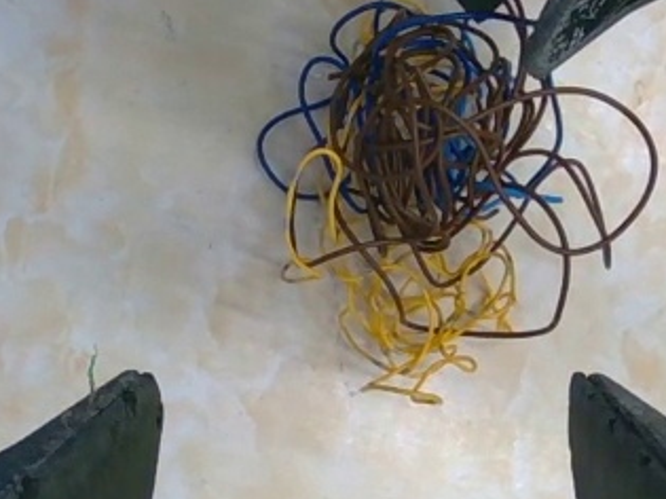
[request] How far does the camera sit from point (658,381)?
[reply] I'd estimate 13.0 inches.
[request] Tell me the distance between the camera and point (208,387).
[reply] Point (208,387) sits about 12.0 inches away.
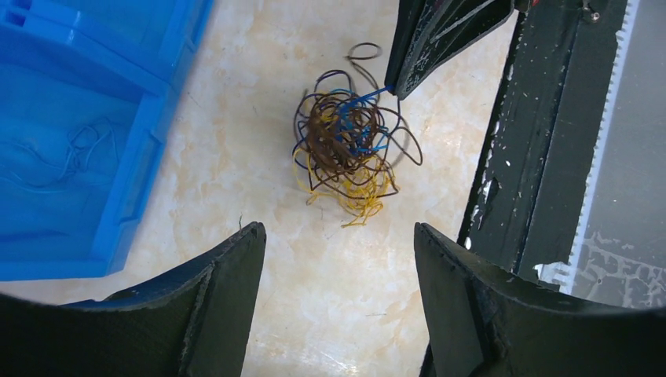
[request] How far does the camera sit from point (261,326)?
[reply] I'd estimate 12.2 inches.
[request] Tell me the distance between the camera and point (89,226).
[reply] Point (89,226) sits about 11.5 inches away.
